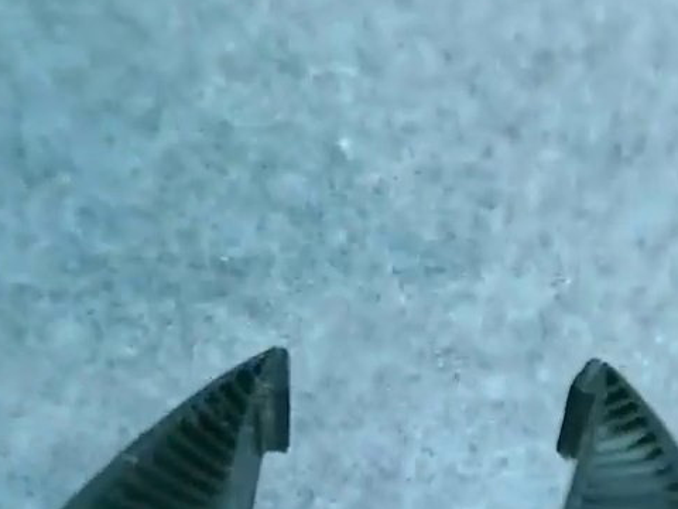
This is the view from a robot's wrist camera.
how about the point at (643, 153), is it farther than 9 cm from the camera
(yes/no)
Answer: yes
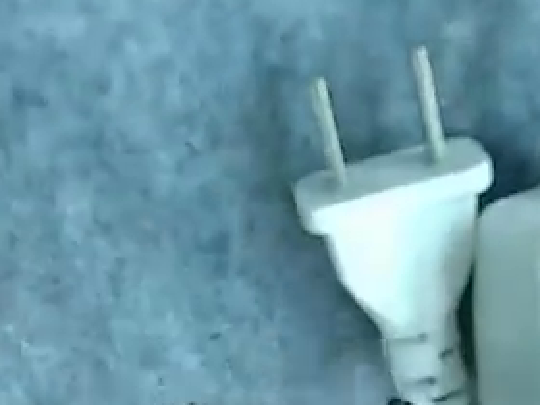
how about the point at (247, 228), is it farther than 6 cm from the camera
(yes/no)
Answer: yes
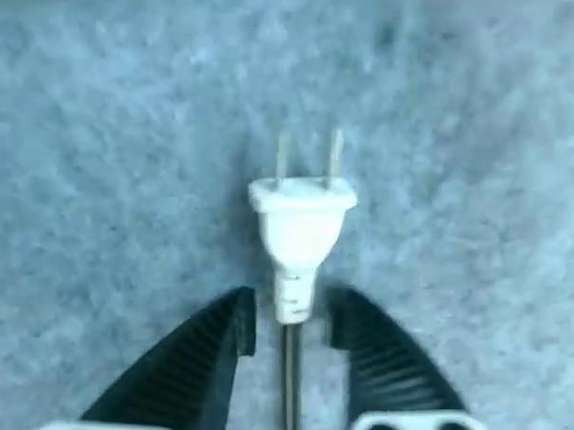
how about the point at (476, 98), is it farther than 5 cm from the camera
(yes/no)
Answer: yes
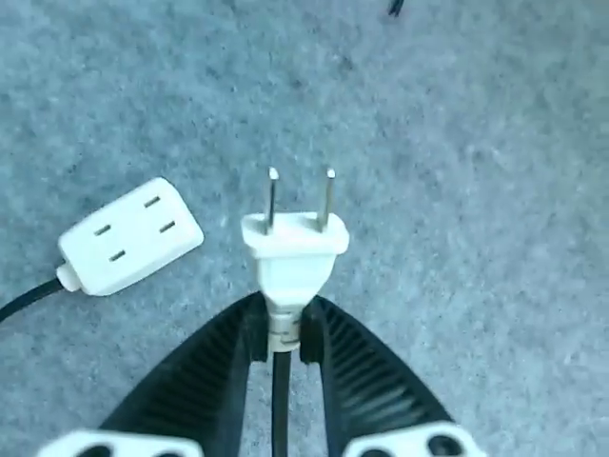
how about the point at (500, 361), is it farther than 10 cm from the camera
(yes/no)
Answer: yes
